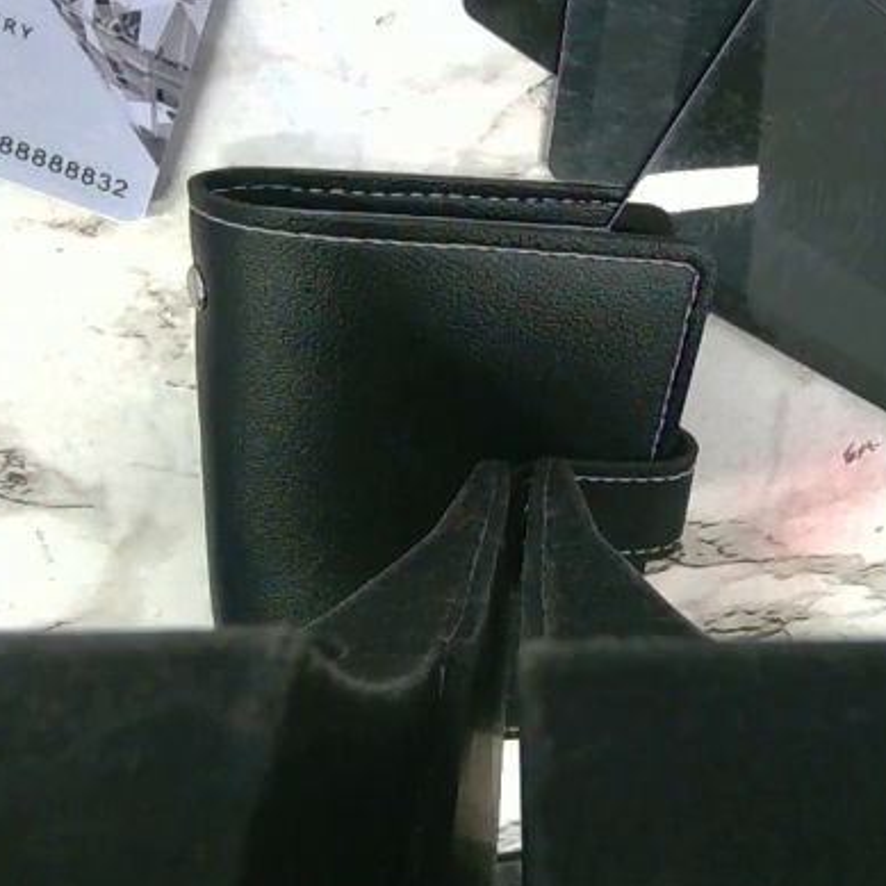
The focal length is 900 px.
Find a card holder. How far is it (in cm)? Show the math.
Pixel: (406, 329)
Edges: (201, 396), (684, 396)
Span in pixels = 684 - 201 = 483 px
Actual span ≈ 7.8 cm
Depth = focal length × actual span / span in pixels = 900 × 7.8 / 483 = 14.5 cm
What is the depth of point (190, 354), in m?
0.15
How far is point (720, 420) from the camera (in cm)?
17.0
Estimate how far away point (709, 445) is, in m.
0.17
